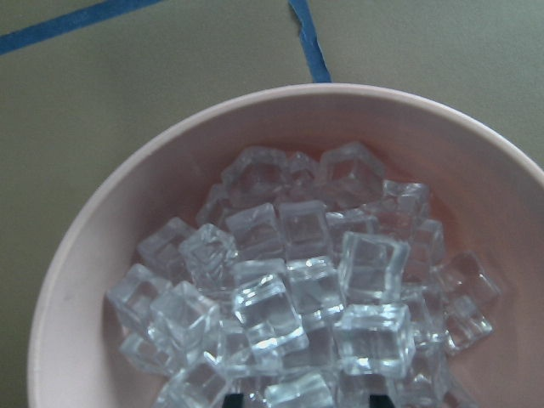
Of the spot at pixel [88, 262] and the spot at pixel [48, 48], nearest the camera position is the spot at pixel [88, 262].
From the viewpoint of this photo, the spot at pixel [502, 60] is 22.5 cm away.
The distance separating the spot at pixel [371, 362] and the spot at pixel [502, 60] is roughly 18.8 cm.
Relative to the camera, the spot at pixel [115, 129] sits at a depth of 22.6 cm.
From where the picture was taken, the spot at pixel [371, 362] is about 14.7 cm away.
For the spot at pixel [31, 148] versus the spot at pixel [192, 299], closer to the camera is the spot at pixel [192, 299].
The vector from the spot at pixel [192, 299] to the spot at pixel [88, 262] has a length of 4.5 cm.
